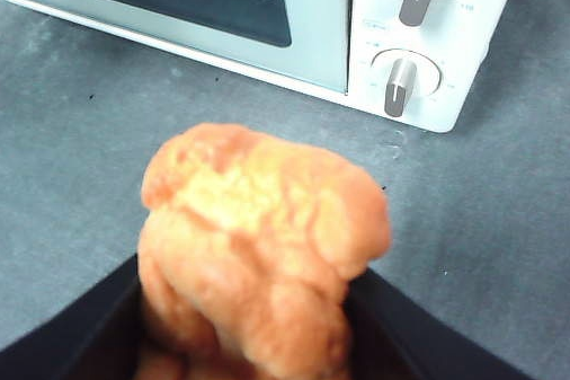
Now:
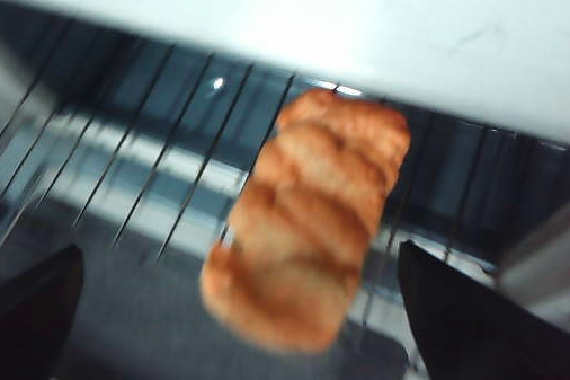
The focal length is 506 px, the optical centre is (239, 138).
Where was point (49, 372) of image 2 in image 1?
on the gripper
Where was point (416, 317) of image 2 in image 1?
on the gripper
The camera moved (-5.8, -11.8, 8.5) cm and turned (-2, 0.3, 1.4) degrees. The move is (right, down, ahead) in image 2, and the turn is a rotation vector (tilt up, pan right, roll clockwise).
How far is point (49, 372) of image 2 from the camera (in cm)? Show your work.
Same point in image 1: it moves with the camera, so can't triangulate
Estimated depth ~ 10.6 cm
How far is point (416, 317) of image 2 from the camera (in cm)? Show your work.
Same point in image 1: it moves with the camera, so can't triangulate
Estimated depth ~ 11.1 cm
